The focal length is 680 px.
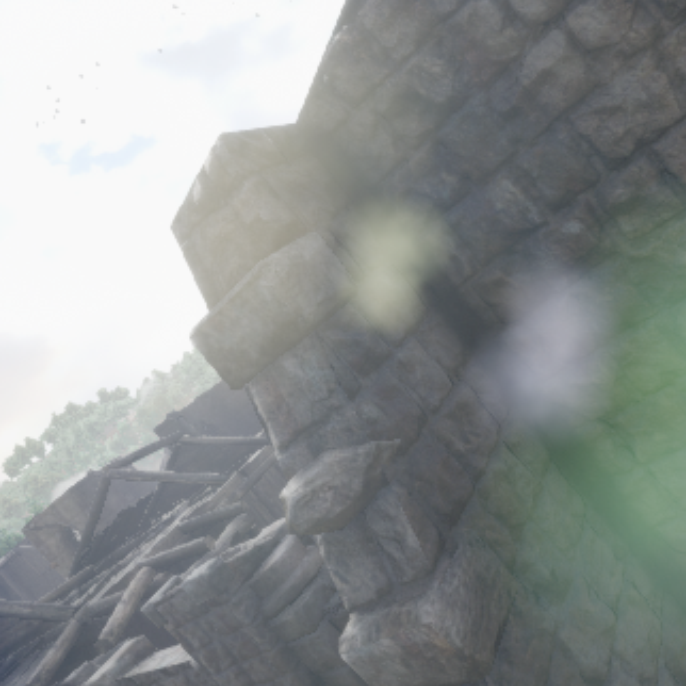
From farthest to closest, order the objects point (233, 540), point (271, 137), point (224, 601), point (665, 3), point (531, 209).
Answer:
1. point (233, 540)
2. point (224, 601)
3. point (271, 137)
4. point (531, 209)
5. point (665, 3)

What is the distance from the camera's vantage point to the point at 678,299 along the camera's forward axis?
4.18 meters

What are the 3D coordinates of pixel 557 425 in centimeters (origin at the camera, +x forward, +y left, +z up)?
(504, -166, -62)

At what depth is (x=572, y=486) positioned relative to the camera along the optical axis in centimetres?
496

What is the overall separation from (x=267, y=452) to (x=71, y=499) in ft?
67.7

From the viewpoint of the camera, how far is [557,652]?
3.96 meters

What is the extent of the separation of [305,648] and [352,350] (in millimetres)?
4543

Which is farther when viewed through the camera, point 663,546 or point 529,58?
point 663,546

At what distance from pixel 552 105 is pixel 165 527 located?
26.1 metres

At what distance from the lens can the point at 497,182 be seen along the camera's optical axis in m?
4.46

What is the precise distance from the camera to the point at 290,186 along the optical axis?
4632 mm

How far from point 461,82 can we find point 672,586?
4.16 m

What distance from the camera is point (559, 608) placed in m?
4.17

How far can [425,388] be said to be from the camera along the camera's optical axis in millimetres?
4441

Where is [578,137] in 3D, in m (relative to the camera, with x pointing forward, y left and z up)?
(4.07, -1.50, 1.31)

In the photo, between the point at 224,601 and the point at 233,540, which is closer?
the point at 224,601

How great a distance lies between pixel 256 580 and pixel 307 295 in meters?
4.51

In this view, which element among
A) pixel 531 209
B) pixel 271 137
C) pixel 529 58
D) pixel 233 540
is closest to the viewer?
pixel 529 58

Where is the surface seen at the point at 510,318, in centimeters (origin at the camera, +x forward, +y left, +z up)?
(485, -125, 19)

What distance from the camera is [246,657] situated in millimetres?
7777

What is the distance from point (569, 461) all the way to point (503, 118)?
2633 millimetres

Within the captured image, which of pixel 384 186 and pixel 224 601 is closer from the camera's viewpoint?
pixel 384 186

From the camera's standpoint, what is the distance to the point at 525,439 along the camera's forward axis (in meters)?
4.88
